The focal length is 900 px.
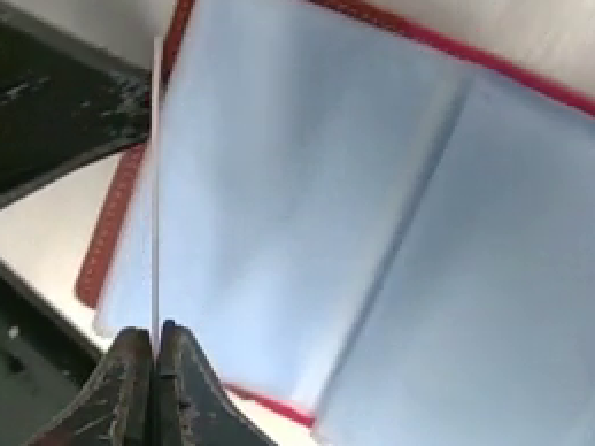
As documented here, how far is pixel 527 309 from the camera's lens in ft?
0.662

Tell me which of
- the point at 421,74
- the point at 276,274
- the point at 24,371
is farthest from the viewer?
the point at 24,371

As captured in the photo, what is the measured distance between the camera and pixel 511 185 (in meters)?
0.198

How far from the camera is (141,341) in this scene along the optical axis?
0.133 meters

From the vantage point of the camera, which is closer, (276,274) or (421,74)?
(421,74)

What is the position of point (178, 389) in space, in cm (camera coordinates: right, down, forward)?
(-1.5, 2.1, 11.1)

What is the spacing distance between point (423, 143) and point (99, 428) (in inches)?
4.97

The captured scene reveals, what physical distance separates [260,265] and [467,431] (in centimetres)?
6.3

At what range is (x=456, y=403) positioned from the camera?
214 mm

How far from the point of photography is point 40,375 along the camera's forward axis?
28.0 cm

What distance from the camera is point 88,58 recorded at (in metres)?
0.209

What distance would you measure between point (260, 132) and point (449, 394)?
76 mm

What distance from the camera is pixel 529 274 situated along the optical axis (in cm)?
20.0

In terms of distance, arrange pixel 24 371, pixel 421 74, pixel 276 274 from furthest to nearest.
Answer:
pixel 24 371 → pixel 276 274 → pixel 421 74

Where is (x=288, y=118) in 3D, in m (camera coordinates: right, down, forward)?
(-0.003, -0.025, 0.215)

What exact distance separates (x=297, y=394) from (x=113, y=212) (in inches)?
2.79

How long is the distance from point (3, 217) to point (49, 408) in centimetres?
6.3

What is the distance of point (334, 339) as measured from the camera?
0.745 feet

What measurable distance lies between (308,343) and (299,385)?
0.50 inches

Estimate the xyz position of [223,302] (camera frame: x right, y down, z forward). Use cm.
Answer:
(-2.0, 2.1, 23.4)

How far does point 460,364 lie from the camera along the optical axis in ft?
0.692

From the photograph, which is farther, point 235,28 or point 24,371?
point 24,371
